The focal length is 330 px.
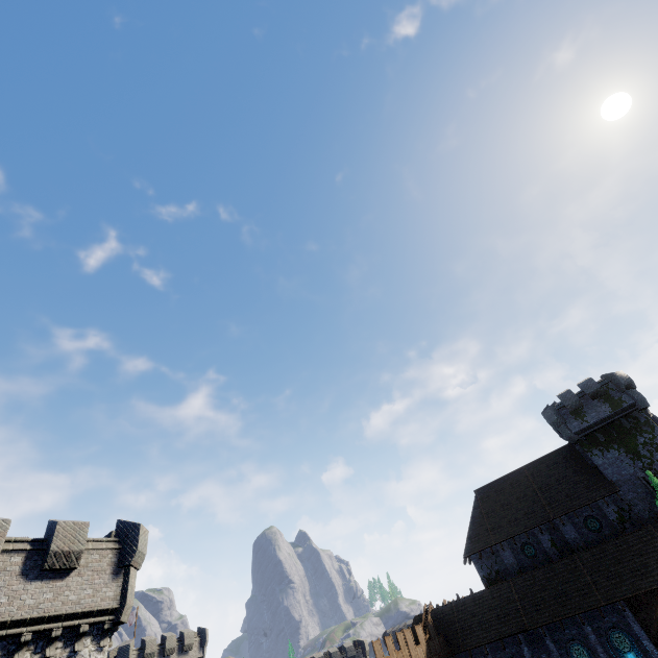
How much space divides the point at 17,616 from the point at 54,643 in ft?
6.30

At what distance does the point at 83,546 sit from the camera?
49.7 feet

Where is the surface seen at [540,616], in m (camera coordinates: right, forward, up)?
(16.80, 26.49, -22.93)

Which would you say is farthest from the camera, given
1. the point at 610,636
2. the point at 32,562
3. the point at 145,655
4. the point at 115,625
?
the point at 145,655

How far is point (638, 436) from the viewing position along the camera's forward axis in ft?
97.6

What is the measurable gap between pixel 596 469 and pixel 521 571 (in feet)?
38.5

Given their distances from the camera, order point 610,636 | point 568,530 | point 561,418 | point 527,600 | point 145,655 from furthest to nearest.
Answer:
point 145,655
point 561,418
point 568,530
point 527,600
point 610,636

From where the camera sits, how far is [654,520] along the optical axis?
88.8ft

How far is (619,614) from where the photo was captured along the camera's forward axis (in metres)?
24.2

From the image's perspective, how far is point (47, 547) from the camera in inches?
569

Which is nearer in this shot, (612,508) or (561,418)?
(612,508)

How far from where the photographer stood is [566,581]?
27.0m

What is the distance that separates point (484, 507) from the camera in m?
36.2

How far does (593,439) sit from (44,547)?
41.1 m

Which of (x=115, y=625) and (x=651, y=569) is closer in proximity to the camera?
(x=115, y=625)

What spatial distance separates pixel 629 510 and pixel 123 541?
37.7m

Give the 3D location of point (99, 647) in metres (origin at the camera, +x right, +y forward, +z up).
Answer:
(-9.82, 14.17, -13.64)

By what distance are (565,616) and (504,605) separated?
4844mm

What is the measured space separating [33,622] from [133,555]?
393cm

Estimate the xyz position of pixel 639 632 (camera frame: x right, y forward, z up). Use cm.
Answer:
(2142, 2304, -2099)

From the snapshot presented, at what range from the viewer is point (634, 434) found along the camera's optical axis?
29958 mm

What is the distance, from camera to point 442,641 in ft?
94.0

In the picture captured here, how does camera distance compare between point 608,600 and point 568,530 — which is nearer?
point 608,600
